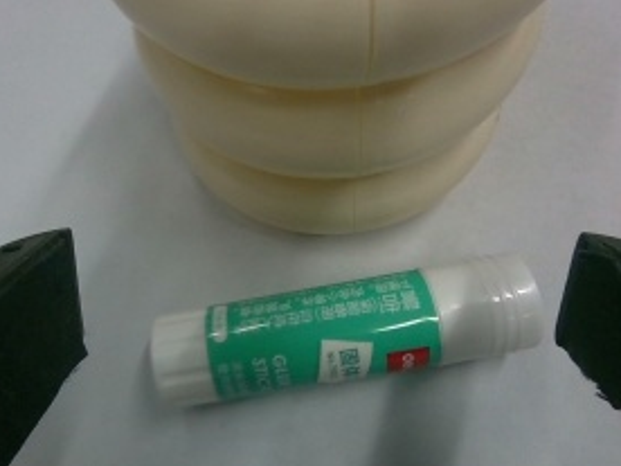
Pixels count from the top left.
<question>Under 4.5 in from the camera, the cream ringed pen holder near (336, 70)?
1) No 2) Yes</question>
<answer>2</answer>
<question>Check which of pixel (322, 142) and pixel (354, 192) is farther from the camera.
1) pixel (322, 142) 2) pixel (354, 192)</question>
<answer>2</answer>
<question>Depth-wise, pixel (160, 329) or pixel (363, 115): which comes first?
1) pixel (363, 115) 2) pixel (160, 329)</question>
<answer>1</answer>
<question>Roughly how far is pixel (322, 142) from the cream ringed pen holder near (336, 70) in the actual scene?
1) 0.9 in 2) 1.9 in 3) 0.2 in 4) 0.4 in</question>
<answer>1</answer>
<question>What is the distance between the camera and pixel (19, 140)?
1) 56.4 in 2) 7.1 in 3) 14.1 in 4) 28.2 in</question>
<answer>2</answer>
